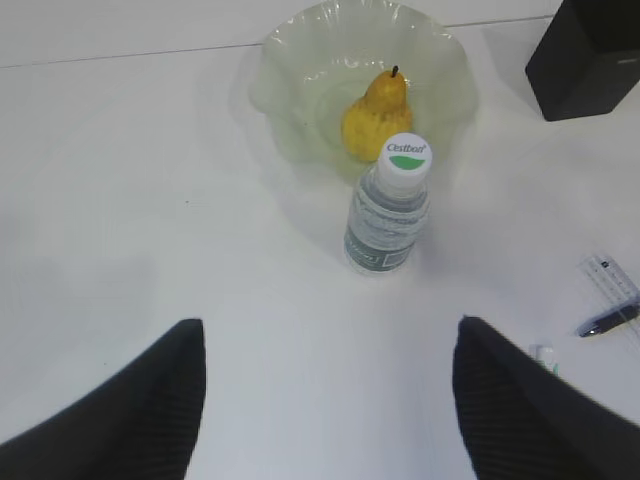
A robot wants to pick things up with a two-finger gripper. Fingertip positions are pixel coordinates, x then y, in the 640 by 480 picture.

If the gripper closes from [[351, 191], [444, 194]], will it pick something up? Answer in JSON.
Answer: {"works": true}

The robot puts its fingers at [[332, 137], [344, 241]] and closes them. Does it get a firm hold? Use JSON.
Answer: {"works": false, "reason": "misses"}

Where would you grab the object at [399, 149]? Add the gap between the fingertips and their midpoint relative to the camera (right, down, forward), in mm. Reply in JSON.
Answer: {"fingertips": [[349, 200], [451, 175]], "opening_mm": 71, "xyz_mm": [53, -24, 324]}

